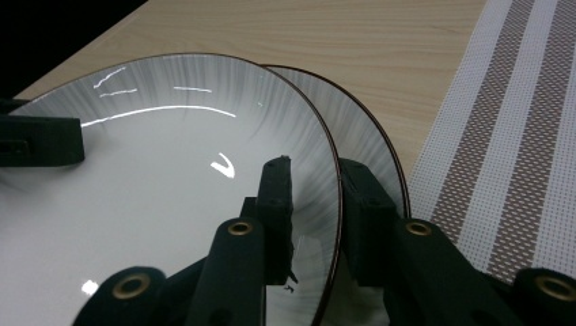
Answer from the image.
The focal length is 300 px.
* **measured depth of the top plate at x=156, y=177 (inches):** 7
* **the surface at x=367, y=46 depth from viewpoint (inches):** 8
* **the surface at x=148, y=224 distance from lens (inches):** 6
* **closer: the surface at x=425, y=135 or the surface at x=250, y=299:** surface at x=250, y=299
